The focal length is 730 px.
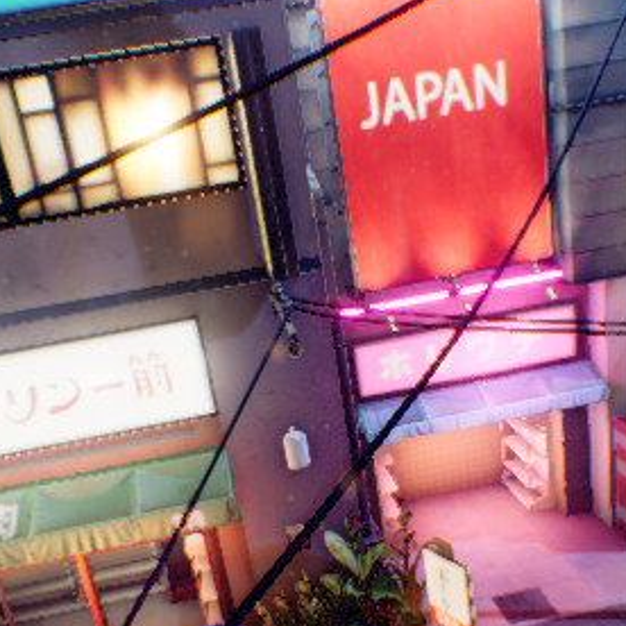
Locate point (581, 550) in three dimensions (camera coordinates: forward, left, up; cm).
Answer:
(1192, -457, -407)

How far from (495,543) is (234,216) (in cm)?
765

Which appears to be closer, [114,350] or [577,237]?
[114,350]

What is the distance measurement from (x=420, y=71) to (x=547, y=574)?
7.92 m

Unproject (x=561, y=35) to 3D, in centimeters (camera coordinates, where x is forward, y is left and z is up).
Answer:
(1040, -334, 365)

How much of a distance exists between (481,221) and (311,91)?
3074mm

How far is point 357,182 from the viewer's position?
1059cm

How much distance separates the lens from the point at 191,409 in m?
9.34

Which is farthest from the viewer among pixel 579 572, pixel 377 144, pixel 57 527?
pixel 579 572

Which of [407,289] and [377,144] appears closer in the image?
[377,144]

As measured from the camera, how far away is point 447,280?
11.1 meters

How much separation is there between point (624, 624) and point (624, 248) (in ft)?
18.1

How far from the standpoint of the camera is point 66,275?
28.6ft

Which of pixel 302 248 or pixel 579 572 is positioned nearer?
pixel 302 248

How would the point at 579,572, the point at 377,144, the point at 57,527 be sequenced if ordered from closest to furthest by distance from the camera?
the point at 57,527
the point at 377,144
the point at 579,572

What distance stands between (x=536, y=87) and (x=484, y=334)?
3.73m

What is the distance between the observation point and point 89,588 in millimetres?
9863

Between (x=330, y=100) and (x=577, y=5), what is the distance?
3506mm

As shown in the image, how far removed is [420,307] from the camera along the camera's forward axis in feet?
38.9

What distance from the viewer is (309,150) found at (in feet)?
33.4

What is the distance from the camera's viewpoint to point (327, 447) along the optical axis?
31.4 ft

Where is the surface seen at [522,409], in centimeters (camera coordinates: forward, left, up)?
(1174, -342, -163)

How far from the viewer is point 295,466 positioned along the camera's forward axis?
359 inches
